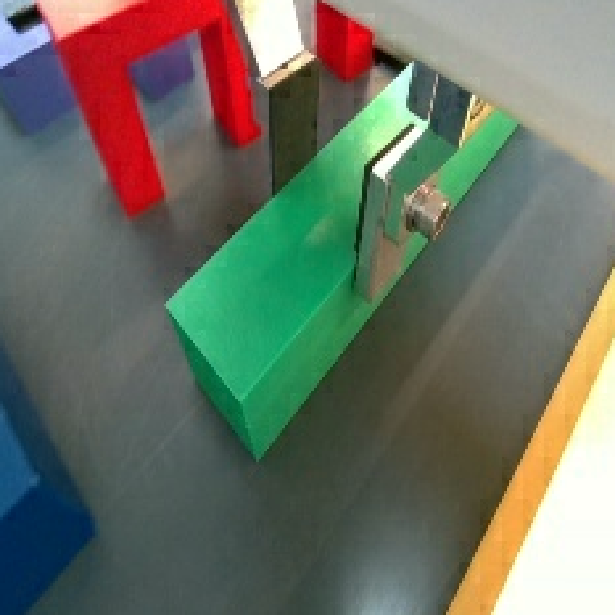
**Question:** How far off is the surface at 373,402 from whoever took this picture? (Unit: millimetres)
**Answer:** 153

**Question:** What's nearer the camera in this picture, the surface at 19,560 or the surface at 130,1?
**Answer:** surface at 19,560

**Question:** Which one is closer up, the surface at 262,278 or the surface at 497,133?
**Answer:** surface at 262,278

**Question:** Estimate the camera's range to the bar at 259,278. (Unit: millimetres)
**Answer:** 147

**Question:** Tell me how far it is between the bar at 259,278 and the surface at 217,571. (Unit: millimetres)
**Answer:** 73

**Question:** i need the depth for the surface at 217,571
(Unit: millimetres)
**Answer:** 129

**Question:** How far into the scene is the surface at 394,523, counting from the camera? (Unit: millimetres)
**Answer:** 134

